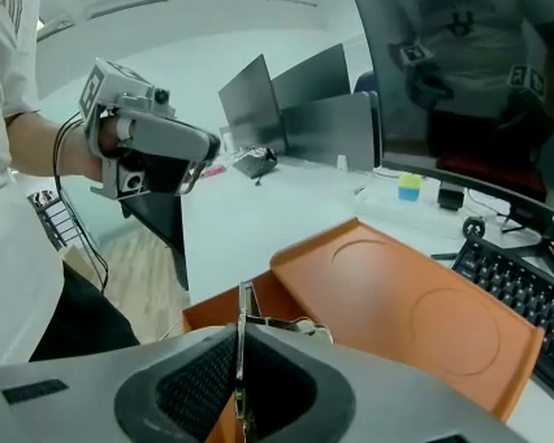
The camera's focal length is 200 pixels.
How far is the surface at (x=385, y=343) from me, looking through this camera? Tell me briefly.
The distance from the camera to the surface at (x=385, y=343) is 0.13 metres.
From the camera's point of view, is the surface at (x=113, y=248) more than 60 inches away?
Yes.
